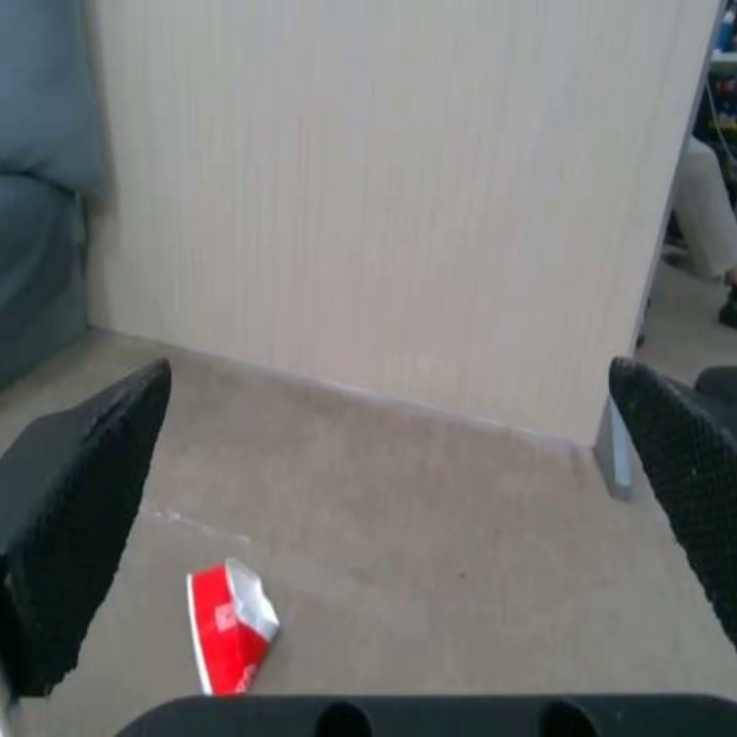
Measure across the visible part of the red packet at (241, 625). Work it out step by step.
Real span ≈ 10.5 cm
Edge pixels: (192, 633), (278, 620)
Span in pixels = sqrt((278 - 192)^2 + (633 - 620)^2) = 87 px
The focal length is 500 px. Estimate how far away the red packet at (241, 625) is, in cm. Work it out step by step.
Depth = focal length * real span / span in pixels = 500 * 10.5 / 87 = 60.3 cm
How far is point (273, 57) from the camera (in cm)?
95.0
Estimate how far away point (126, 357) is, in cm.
116.5
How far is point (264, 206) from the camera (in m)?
1.054
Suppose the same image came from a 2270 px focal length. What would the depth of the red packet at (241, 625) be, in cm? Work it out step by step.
Depth = focal length * real span / span in pixels = 2270 * 10.5 / 87 = 274.0 cm
